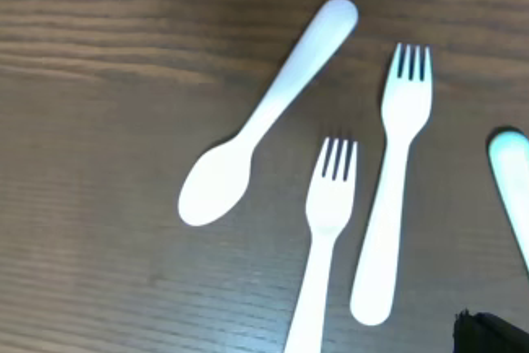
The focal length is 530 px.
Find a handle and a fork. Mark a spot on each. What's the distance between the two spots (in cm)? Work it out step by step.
Handle: pixel (378, 261), depth: about 29.7 cm
Fork: pixel (410, 75), depth: about 30.2 cm
Offset in the image plane: about 10.7 cm
Depth offset = 30.2 - 29.7 = 0.5 cm
Total distance = sqrt(offset in the image plane^2 + depth offset^2) = sqrt(10.7^2 + 0.5^2) = 10.7 cm
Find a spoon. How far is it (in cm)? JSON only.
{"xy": [218, 178], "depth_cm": 31.6}
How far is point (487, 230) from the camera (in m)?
0.290
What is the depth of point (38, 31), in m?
0.350
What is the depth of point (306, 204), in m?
0.307
